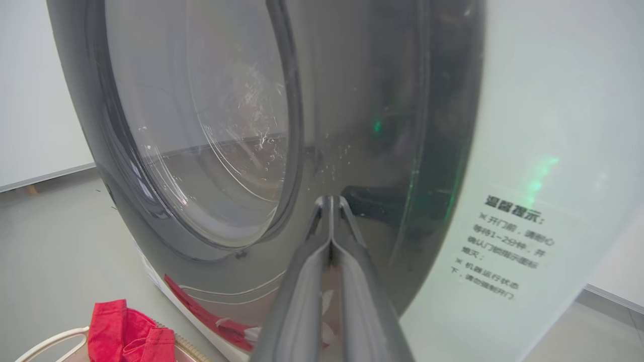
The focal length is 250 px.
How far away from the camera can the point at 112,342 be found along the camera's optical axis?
352mm

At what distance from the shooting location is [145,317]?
37.4cm

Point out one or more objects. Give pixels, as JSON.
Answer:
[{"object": "text sticker", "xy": [508, 246]}]

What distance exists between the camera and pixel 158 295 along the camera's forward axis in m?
0.60

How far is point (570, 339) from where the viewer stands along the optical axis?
565 mm

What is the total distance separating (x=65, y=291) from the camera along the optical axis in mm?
594

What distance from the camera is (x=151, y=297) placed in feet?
1.99

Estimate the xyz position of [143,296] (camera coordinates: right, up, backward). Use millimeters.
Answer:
(-448, -242, -611)

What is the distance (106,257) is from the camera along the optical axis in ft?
2.35

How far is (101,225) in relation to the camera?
2.744 feet
